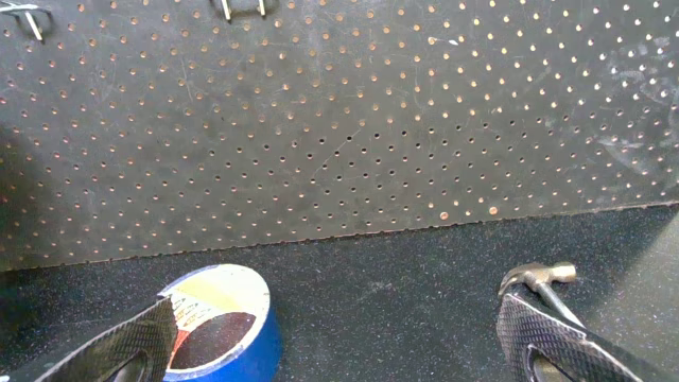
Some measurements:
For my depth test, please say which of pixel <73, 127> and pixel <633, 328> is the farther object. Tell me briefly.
My answer is pixel <73, 127>.

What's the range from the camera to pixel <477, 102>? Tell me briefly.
It's about 308 mm away.

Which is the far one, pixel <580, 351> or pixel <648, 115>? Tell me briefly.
I think pixel <648, 115>.

